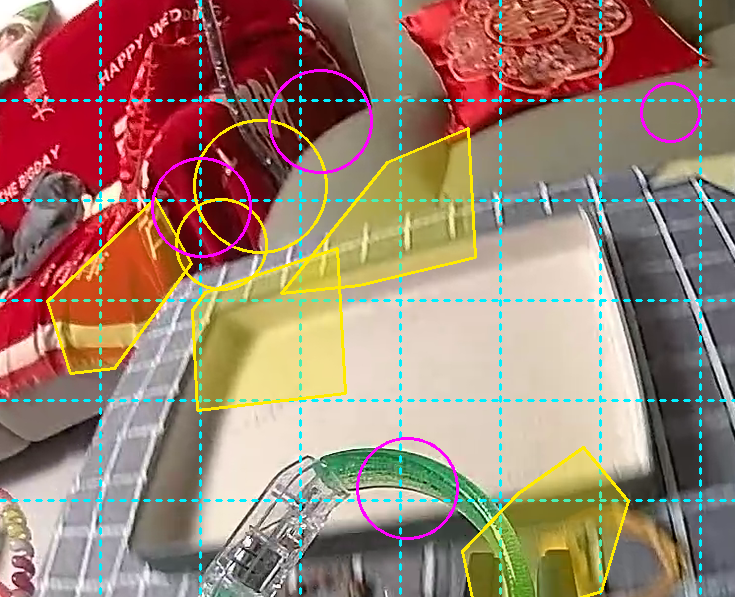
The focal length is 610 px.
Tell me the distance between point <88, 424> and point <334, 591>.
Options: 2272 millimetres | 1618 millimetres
1618 millimetres
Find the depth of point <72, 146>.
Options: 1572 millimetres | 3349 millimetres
1572 millimetres
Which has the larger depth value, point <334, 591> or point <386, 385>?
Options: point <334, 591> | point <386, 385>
point <386, 385>
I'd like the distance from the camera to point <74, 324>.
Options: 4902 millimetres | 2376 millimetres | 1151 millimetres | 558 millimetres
1151 millimetres
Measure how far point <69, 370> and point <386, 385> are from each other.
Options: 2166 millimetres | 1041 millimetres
1041 millimetres
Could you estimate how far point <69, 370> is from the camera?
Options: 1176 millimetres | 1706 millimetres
1176 millimetres
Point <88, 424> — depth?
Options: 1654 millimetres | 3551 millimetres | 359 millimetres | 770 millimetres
1654 millimetres
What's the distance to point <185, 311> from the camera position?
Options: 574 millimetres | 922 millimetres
574 millimetres
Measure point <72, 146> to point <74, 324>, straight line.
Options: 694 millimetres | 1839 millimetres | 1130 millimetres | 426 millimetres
694 millimetres
